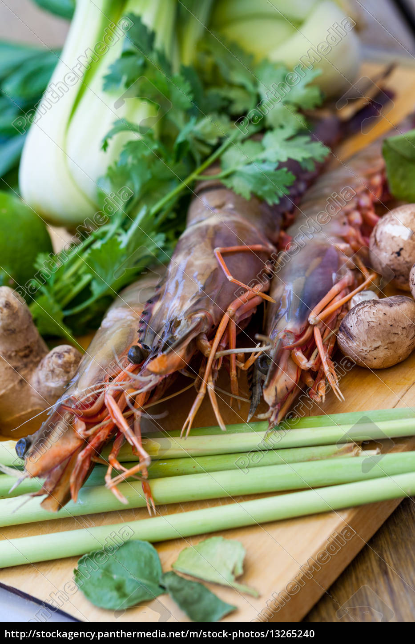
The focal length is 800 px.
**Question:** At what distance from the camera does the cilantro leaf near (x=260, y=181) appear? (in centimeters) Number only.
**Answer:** 38.1

